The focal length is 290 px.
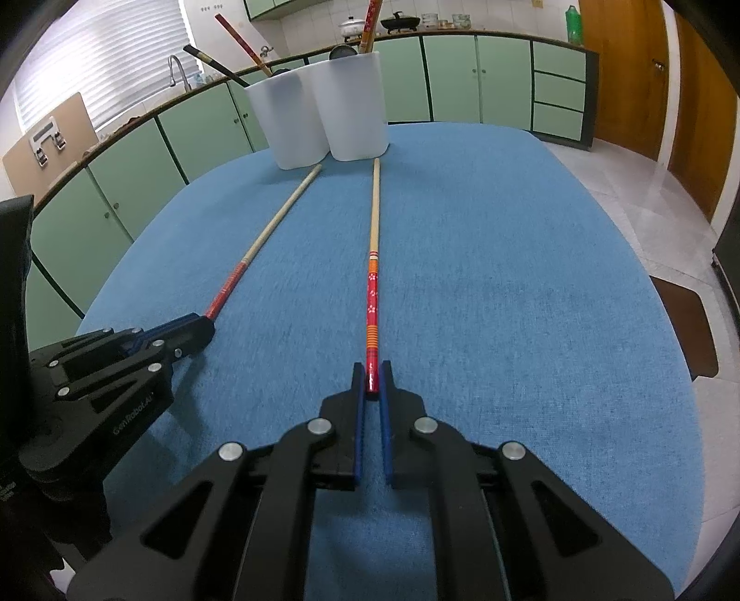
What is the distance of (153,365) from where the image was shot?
0.097 metres

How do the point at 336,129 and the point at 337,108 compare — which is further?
the point at 336,129

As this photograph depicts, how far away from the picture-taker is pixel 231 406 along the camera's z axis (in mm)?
129

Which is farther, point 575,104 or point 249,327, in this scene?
point 575,104

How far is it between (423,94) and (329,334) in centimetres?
212.8

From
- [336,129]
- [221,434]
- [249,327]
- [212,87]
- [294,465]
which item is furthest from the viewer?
[212,87]

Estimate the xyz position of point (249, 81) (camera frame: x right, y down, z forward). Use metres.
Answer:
(-0.760, -1.393, 1.260)

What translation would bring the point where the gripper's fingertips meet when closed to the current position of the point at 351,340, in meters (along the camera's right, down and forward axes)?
(-0.011, -0.017, 0.014)

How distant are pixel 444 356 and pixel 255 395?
0.317ft

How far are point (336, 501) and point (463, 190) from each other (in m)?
0.232

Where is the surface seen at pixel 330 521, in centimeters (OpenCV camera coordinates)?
(-1.6, 8.9, 8.8)

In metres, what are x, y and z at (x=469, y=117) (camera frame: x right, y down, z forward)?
(0.704, -1.311, 1.613)

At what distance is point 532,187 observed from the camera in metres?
0.209

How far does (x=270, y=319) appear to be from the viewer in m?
0.163

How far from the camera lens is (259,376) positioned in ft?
0.456

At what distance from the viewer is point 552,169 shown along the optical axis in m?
0.229

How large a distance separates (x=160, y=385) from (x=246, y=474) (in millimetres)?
65

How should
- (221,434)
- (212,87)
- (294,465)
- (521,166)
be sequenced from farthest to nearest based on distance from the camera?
(212,87) → (521,166) → (221,434) → (294,465)

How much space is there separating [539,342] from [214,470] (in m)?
0.142

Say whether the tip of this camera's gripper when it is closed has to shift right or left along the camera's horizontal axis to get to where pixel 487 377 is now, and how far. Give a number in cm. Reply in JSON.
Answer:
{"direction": "right", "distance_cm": 5.2}

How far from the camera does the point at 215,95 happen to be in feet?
3.588

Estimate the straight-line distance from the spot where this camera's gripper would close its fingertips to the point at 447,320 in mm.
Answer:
48

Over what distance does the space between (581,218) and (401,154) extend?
0.200 meters

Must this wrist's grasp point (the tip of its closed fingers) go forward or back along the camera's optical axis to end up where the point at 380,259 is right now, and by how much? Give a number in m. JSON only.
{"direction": "forward", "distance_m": 0.049}

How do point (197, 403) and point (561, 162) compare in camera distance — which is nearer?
point (197, 403)

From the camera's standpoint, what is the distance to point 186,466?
10.8 centimetres

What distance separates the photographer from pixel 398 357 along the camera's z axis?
133mm
